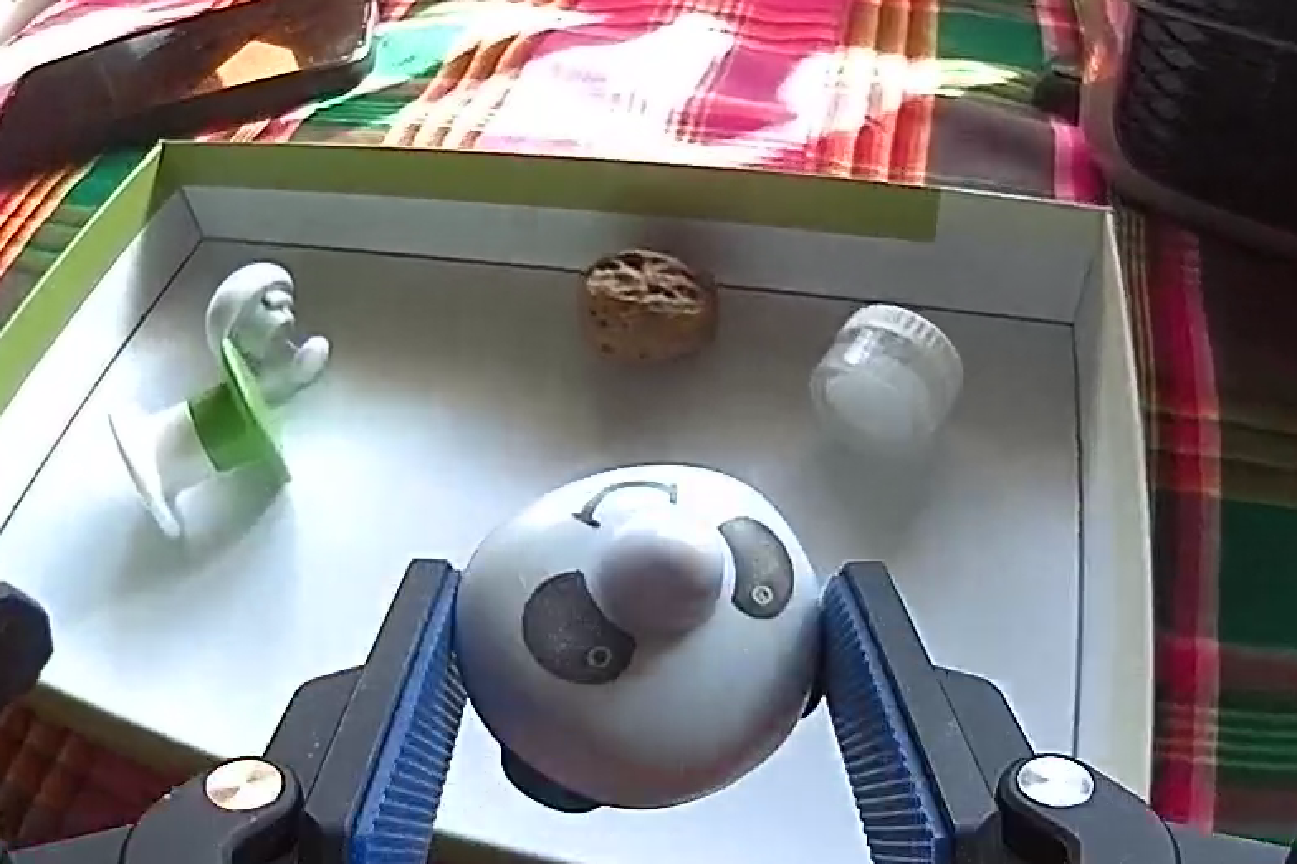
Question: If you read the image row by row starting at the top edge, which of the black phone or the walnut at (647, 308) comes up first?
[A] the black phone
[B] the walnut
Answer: [A] the black phone

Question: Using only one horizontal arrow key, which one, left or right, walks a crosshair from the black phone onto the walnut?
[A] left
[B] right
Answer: [B] right

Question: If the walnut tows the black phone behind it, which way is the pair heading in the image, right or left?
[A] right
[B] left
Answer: [A] right

